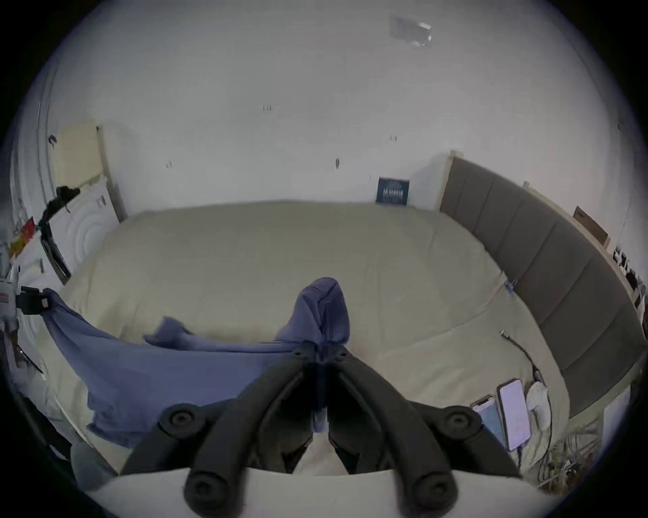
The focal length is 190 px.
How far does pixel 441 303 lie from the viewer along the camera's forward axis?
1.334 ft

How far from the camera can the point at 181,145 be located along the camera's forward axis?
748 millimetres

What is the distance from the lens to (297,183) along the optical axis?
93.6cm

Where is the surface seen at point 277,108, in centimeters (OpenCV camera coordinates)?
(-21.6, -70.4, 70.0)

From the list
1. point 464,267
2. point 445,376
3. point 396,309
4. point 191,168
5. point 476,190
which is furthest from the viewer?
point 191,168

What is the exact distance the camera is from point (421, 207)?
1003mm

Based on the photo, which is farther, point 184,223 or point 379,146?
point 379,146

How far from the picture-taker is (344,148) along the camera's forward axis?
83.2 cm

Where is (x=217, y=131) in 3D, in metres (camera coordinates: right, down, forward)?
(-0.541, -0.654, 0.736)

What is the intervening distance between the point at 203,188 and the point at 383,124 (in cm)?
102.8

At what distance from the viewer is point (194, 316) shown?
1.188ft

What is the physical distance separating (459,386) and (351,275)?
365 mm

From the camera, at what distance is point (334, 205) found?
3.012ft

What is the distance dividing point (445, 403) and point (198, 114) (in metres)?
1.395

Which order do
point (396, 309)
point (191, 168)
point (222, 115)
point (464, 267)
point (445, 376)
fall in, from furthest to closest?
point (191, 168) > point (222, 115) > point (464, 267) > point (396, 309) > point (445, 376)

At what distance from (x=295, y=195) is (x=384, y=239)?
1.851 feet

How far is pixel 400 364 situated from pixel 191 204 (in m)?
1.280

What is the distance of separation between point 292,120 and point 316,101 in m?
0.148

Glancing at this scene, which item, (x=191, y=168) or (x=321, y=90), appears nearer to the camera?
(x=321, y=90)

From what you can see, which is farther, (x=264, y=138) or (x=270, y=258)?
(x=264, y=138)

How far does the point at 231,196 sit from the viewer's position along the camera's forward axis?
37.76 inches

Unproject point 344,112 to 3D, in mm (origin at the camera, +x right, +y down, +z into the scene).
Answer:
(96, -683, 719)

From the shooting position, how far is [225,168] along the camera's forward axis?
2.825ft
